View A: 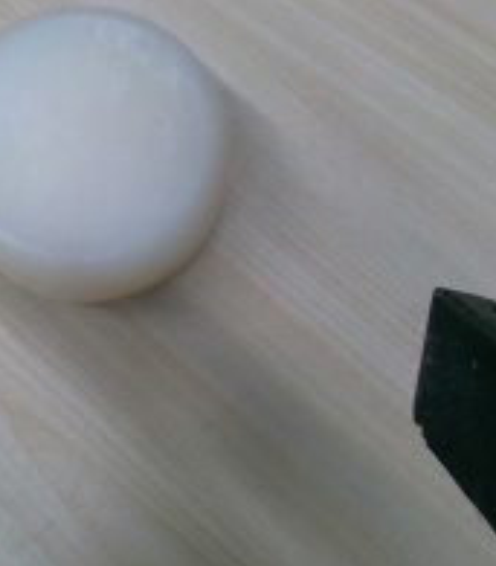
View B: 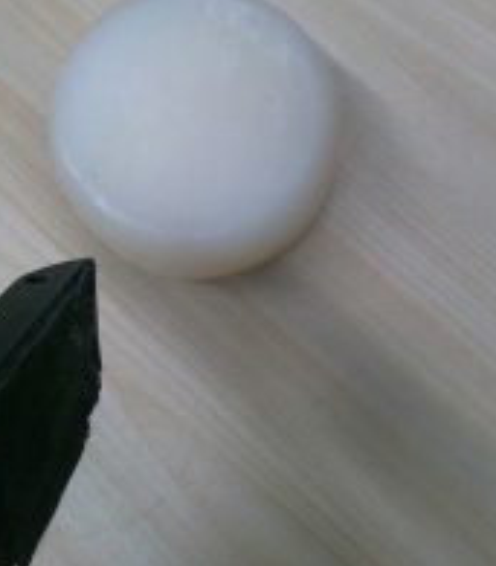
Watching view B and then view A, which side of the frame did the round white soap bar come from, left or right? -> Right.
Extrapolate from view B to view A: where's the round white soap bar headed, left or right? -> Left.
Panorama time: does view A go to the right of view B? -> Yes.
